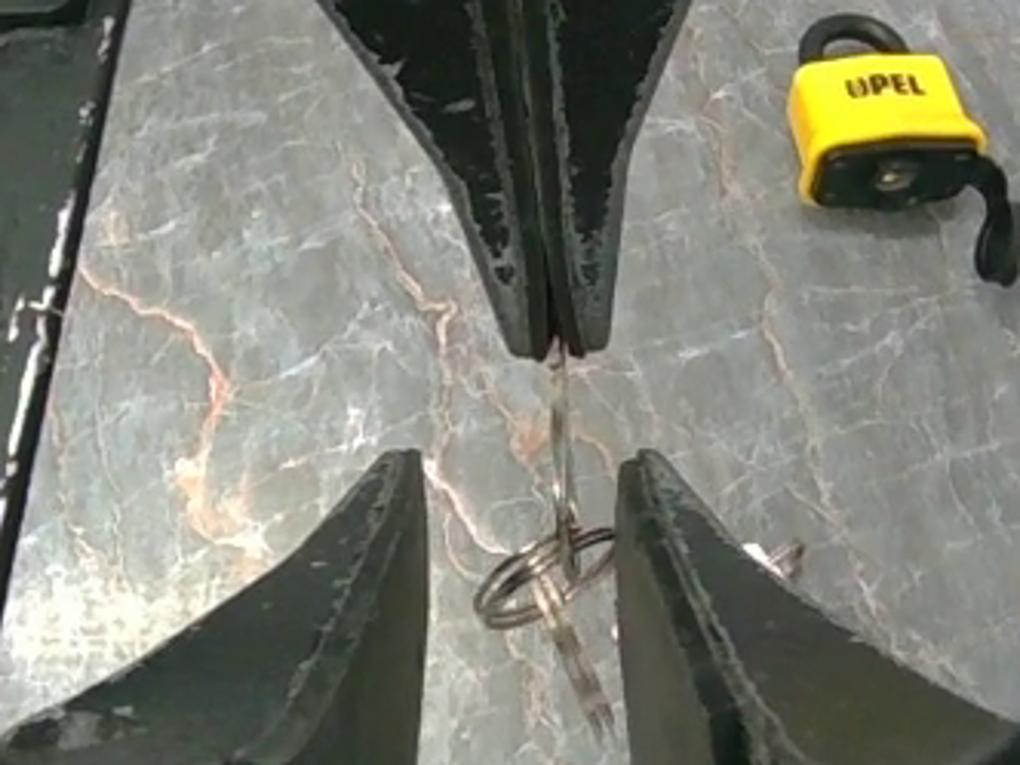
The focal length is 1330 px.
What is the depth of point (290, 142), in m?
0.41
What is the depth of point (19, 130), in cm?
41.5
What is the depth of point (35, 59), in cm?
42.8
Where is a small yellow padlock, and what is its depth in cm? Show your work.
Position in the image: (889, 139)
Endpoints: (790, 87), (1006, 183)
Apparent span = sqrt((1006 - 790)^2 + (183 - 87)^2) = 236 px
Real span: about 6.5 cm
Depth = focal length * real span / apparent span = 1330 * 6.5 / 236 = 36.6 cm
